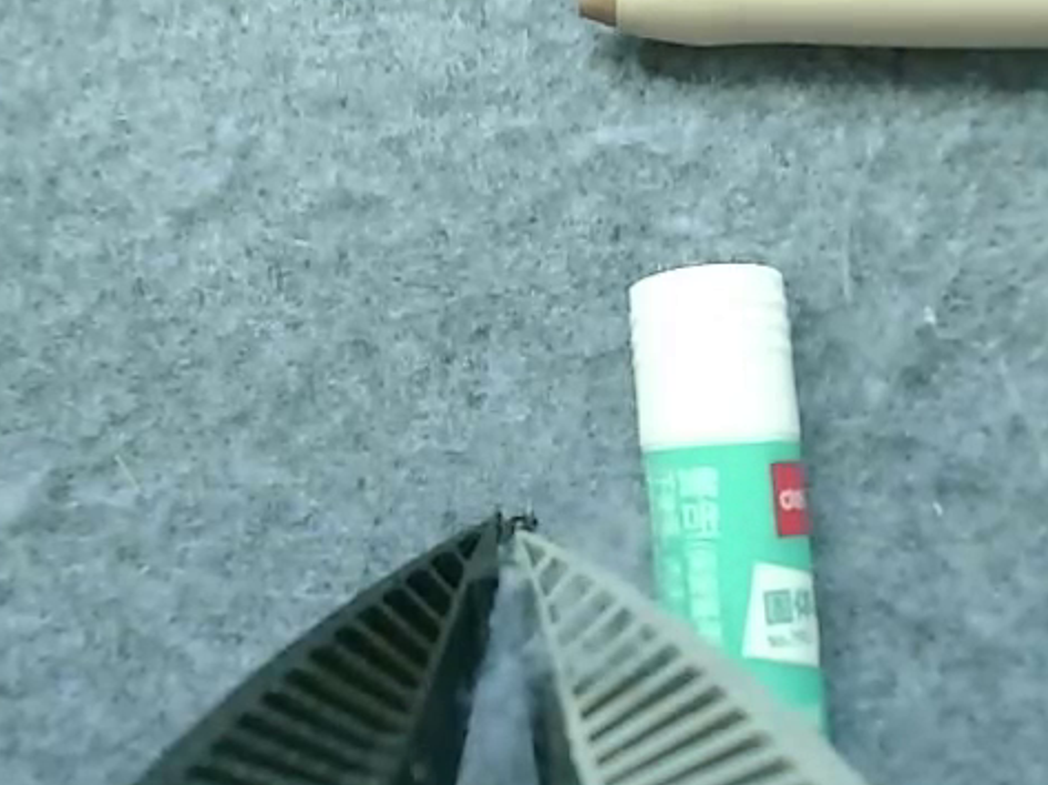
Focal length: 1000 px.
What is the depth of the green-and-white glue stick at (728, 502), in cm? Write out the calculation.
True span ≈ 1.9 cm
Opposite edges: (651, 511), (807, 494)
Apparent span = √((807 − 651)² + (511 − 494)²) = 157 px
Distance from the camera = focal length × true span ÷ apparent span = 1000 × 1.9 ÷ 157 = 12.1 cm
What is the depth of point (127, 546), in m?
0.147
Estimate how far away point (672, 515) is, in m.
0.118
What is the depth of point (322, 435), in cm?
14.4
